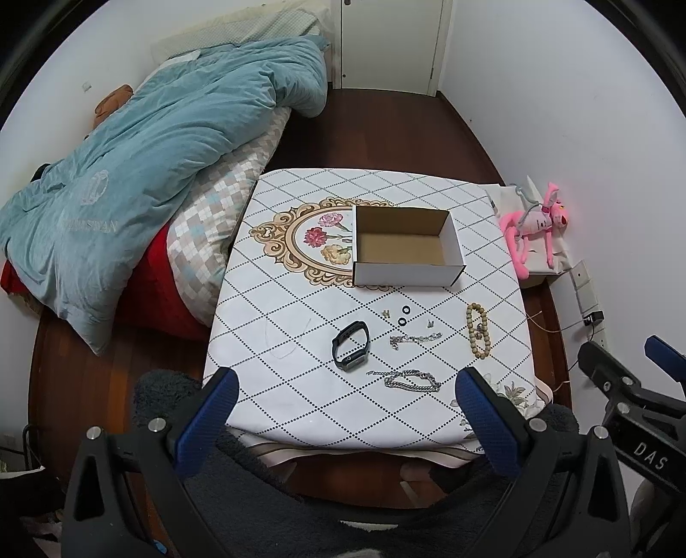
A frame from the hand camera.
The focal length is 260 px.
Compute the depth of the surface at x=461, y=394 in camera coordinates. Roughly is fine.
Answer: About 10 cm.
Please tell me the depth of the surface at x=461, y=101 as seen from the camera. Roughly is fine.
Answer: About 145 cm.
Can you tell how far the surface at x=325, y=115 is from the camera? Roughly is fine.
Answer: About 158 cm.
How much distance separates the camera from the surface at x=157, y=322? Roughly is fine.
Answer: About 57 cm.
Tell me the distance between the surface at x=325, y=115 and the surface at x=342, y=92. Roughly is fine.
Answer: About 55 cm.
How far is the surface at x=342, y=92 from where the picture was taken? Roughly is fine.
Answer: About 182 cm.
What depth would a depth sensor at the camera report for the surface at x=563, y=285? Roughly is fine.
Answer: About 77 cm.
